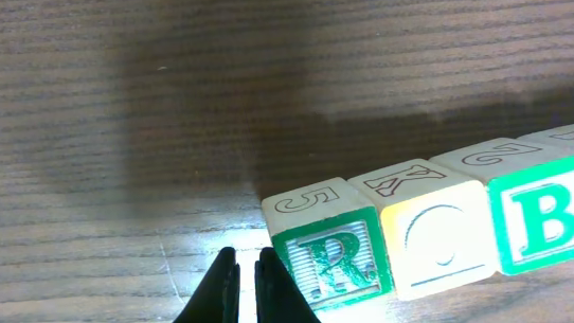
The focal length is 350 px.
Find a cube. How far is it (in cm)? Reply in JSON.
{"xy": [320, 217], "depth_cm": 9.4}
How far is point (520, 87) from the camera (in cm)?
11.9
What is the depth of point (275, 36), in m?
0.113
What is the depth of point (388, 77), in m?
0.116
